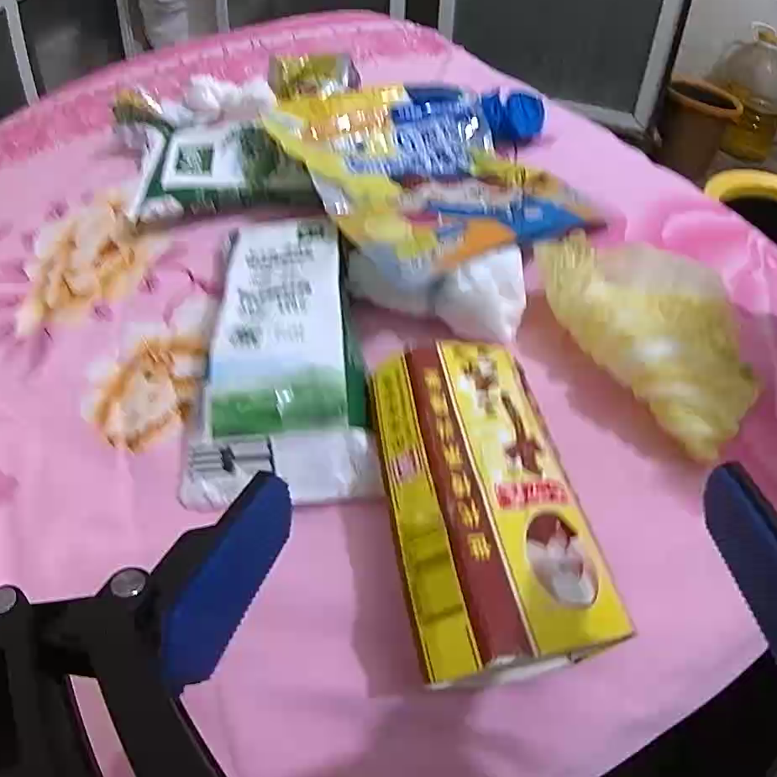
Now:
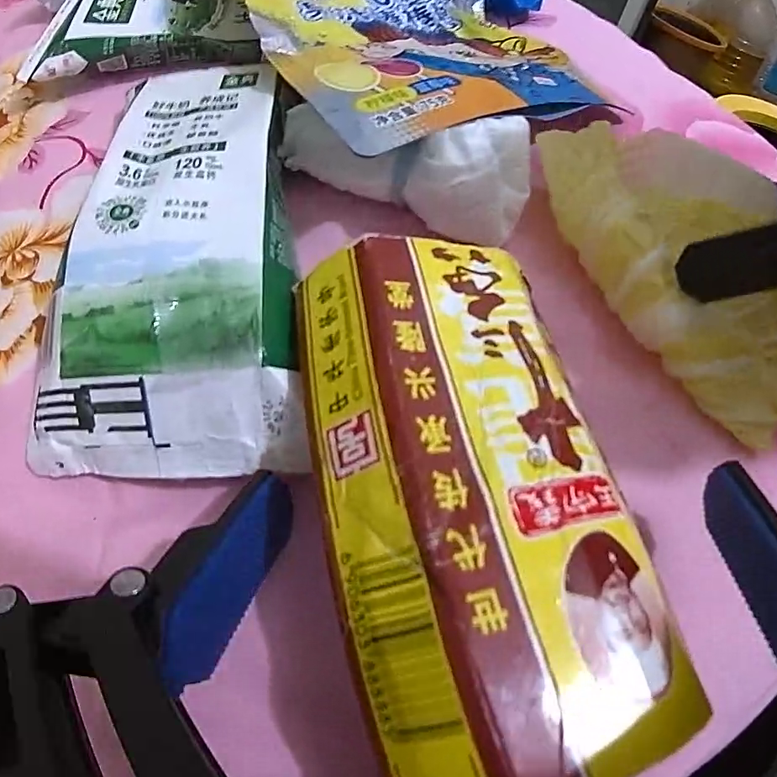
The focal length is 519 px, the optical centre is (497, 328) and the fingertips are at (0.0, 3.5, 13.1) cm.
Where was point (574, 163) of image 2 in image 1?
[564, 271]
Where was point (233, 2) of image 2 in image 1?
[294, 159]
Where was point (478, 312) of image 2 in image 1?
[482, 388]
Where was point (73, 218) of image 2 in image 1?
[203, 336]
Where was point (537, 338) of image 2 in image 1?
[520, 402]
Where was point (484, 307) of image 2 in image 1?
[485, 385]
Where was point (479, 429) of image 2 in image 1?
[479, 453]
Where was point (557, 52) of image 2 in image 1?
[550, 178]
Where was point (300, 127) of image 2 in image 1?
[359, 269]
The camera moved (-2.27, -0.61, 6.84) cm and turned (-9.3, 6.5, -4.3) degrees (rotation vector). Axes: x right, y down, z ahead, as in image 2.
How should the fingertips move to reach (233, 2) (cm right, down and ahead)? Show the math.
Same point in image 1: (294, 159)
Lens distortion: too large to triangulate
Estimated depth ≈ 19.9 cm
Right of the camera ≈ -13.4 cm
Down from the camera ≈ -16.6 cm
From the fingertips = (right, down, depth) - fingertips = (-13.4, -16.6, 19.9) - (0.0, 3.5, 13.1) = (-13.4, -20.1, 6.8) cm
If I closed now, would that point be between the fingertips? no
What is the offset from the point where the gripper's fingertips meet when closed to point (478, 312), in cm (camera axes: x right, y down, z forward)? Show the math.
Same point in image 1: (482, 388)
Lens distortion: small
Corrected for the turn = (482, 388) rotated by (9.3, -6.5, 4.3) degrees = (421, 300)
Parallax in x = 421 - 478 = -57 px
Pixels from centre = 421 - 497 = -76 px
Depth = (focal length * move right - pixels from centre * move ahead) / parallax = (519 * (-2.27) - (-76) * 6.84) / (-57) = (-1178.13 - (-519.84)) / (-57) = -658.29 / (-57) = 11.5 cm
Right of the camera = (x - centre x) * depth / focal length = (478 - 497) * 11.5 / 519 = -0.4 cm
Down from the camera = (y - centre y) * depth / focal length = (312 - 328) * 11.5 / 519 = -0.4 cm
From the fingertips = (right, down, depth) - fingertips = (-0.4, -0.4, 11.5) - (0.0, 3.5, 13.1) = (-0.4, -3.9, -1.6) cm
If I closed now, would that point be between the fingertips? no
